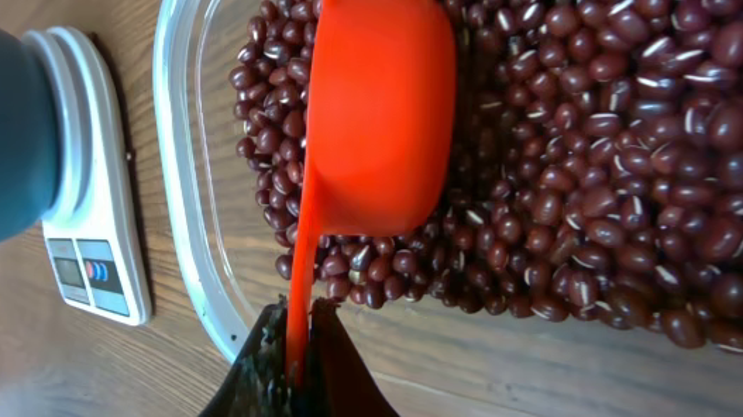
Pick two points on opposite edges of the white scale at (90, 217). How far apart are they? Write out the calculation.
Actual span ≈ 21.3 cm
Edges: (59, 28), (104, 316)
Span in pixels = √((104 - 59)² + (316 - 28)²) = 291 px
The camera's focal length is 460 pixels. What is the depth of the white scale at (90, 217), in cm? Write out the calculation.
Distance = focal length × actual span / span in pixels = 460 × 21.3 / 291 = 33.7 cm
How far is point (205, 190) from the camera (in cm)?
25.7
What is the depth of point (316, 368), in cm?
7.1
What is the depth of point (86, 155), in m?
0.30
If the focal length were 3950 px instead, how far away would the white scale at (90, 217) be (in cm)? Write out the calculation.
Distance = focal length × actual span / span in pixels = 3950 × 21.3 / 291 = 289.1 cm
